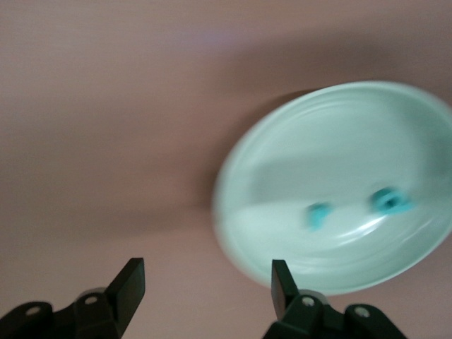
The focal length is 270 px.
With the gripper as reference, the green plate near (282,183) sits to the right.
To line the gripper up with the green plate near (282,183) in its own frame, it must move 3.9 cm up.
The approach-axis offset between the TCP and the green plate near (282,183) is 7.7 cm.
